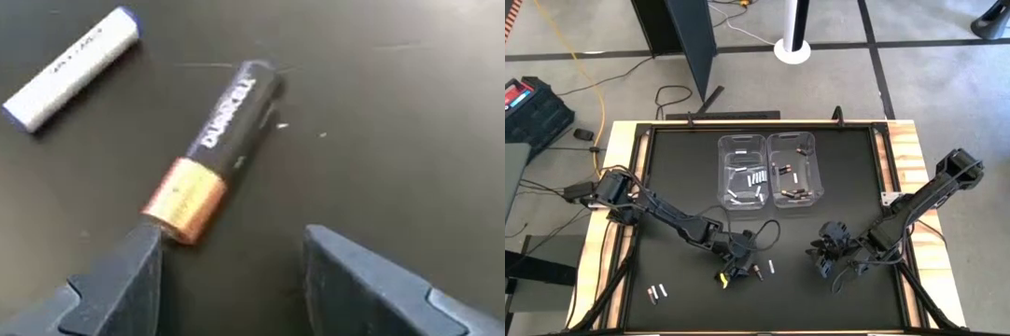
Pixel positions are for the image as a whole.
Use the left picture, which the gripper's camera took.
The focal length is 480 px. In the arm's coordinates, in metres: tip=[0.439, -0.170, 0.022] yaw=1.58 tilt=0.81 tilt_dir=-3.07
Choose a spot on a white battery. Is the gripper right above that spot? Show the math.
White battery: pixel (74, 68)
Where the gripper would land: (232, 255)
Error right in the image ≈ -0.040 m
Error up in the image ≈ 0.048 m
Image right, in the arm's axes = (cos(yaw), sin(yaw)) = (cos(1.58), sin(1.58)) = (-0.009, 1.000)
Image up, in the arm's axes = (-sin(yaw), cos(yaw)) = (-1.000, -0.009)
Move = error right × image right + error up × image up = -0.040 × (-0.009, 1.000) + 0.048 × (-1.000, -0.009) = (-0.048, -0.040) m
Target = tip + move = (0.439, -0.170) + (-0.048, -0.040) = (0.391, -0.210) m
Length of the move = √((-0.048)² + (-0.040)²) = 0.062 m
Lined up (within 0.02 m)? 0.062 ≥ 0.02, so no
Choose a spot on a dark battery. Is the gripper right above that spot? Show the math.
Dark battery: pixel (214, 150)
Where the gripper would land: (232, 255)
Error right in the image ≈ -0.003 m
Error up in the image ≈ 0.024 m
Image right, in the arm's axes = (cos(yaw), sin(yaw)) = (cos(1.58), sin(1.58)) = (-0.009, 1.000)
Image up, in the arm's axes = (-sin(yaw), cos(yaw)) = (-1.000, -0.009)
Move = error right × image right + error up × image up = -0.003 × (-0.009, 1.000) + 0.024 × (-1.000, -0.009) = (-0.024, -0.003) m
Target = tip + move = (0.439, -0.170) + (-0.024, -0.003) = (0.415, -0.173) m
Length of the move = √((-0.024)² + (-0.003)²) = 0.024 m
Lined up (within 0.02 m)? 0.024 ≥ 0.02, so no
